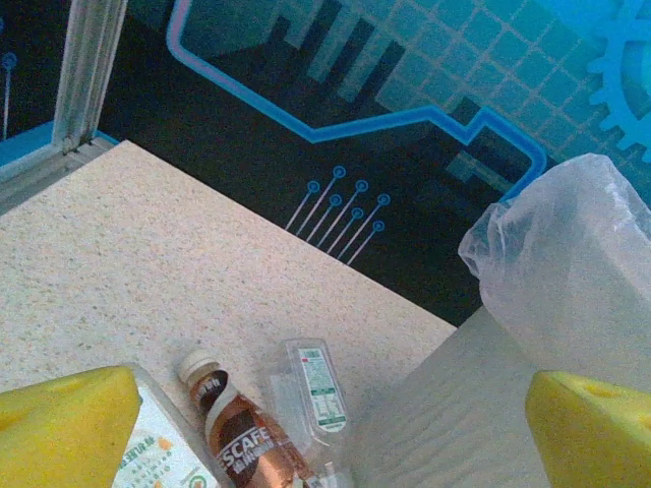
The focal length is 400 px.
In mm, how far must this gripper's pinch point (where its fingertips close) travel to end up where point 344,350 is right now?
408

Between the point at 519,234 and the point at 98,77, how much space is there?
0.525 m

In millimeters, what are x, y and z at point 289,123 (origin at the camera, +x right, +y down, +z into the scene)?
(-47, -155, 513)

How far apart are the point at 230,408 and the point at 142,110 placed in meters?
0.414

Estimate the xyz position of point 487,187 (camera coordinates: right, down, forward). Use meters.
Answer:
(0.216, -0.074, 0.526)

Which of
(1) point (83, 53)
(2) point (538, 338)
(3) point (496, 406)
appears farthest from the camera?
(1) point (83, 53)

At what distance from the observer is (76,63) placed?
47.5 cm

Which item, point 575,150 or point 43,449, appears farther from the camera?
point 575,150

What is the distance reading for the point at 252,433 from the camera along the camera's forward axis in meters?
0.297

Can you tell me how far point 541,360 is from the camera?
22.3 centimetres

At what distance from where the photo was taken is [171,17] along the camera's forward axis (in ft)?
1.517

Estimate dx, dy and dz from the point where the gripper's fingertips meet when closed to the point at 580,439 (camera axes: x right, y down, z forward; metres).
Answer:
(0.047, 0.003, -0.019)

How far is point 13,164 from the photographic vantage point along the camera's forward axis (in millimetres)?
446

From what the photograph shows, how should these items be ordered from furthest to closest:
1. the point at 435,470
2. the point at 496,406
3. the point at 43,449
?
the point at 435,470, the point at 496,406, the point at 43,449

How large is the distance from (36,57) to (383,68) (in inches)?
15.20

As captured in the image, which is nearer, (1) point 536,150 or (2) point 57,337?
(2) point 57,337

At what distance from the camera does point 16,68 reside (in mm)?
410

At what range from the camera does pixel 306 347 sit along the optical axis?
0.375 metres

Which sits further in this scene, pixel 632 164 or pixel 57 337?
pixel 632 164

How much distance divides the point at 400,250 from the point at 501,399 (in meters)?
0.363

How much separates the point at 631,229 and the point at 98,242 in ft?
1.448

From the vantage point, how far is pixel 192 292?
42.8 cm

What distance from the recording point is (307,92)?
0.489m

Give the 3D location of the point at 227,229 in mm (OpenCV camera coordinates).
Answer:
(-131, -19, 531)

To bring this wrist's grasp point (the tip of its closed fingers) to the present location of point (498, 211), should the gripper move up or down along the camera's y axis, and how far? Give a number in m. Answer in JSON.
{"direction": "up", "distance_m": 0.056}

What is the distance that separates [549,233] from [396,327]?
37.6 cm

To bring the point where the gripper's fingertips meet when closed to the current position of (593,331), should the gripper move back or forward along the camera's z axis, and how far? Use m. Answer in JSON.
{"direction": "forward", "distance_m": 0.106}
